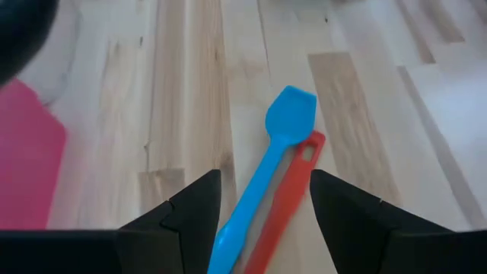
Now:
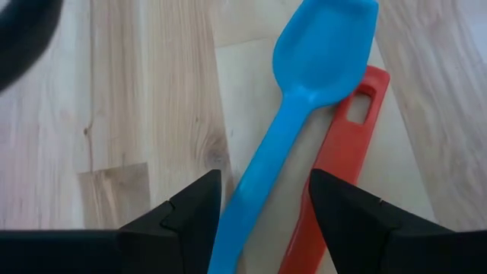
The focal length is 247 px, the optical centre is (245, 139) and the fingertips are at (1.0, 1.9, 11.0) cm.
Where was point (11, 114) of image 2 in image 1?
[96, 131]
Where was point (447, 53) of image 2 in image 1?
[359, 124]
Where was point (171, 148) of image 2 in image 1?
[200, 161]
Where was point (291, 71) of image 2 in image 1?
[275, 125]
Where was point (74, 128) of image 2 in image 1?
[137, 144]
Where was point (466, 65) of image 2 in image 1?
[368, 131]
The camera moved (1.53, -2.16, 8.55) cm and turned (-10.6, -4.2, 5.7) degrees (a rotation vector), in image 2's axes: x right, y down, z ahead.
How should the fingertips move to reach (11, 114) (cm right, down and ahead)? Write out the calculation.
Match in image 1: (96, 131)
Lens distortion: small
Corrected for the turn = (96, 131) rotated by (10.6, 4.2, -5.7) degrees = (115, 100)
Disparity in x = 115 - 11 = 104 px
Pixels from centre = 115 - 245 = -130 px
Depth = (focal length * move right - pixels from centre * move ahead) / disparity = (247 * 1.53 - (-130) * 8.55) / 104 = (377.91 - (-1111.5)) / 104 = 1489.41 / 104 = 14.3 cm
Right of the camera: about -13.7 cm
Down from the camera: about -1.4 cm
From the fingertips = (right, down, depth) - fingertips = (-13.7, -1.4, 14.3) - (1.0, 1.9, 11.0) = (-14.7, -3.3, 3.3) cm
Between the fingers? no
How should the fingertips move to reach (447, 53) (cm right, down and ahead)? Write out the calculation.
Match in image 1: (359, 124)
Lens distortion: small
Corrected for the turn = (359, 124) rotated by (10.6, 4.2, -5.7) degrees = (382, 62)
Disparity in x = 382 - 447 = -65 px
Pixels from centre = 382 - 245 = 137 px
Depth = (focal length * move right - pixels from centre * move ahead) / disparity = (247 * 1.53 - 137 * 8.55) / (-65) = (377.91 - 1171.35) / (-65) = -793.44 / (-65) = 12.2 cm
Right of the camera: about 10.2 cm
Down from the camera: about -4.3 cm
From the fingertips = (right, down, depth) - fingertips = (10.2, -4.3, 12.2) - (1.0, 1.9, 11.0) = (9.2, -6.2, 1.2) cm
Between the fingers? no
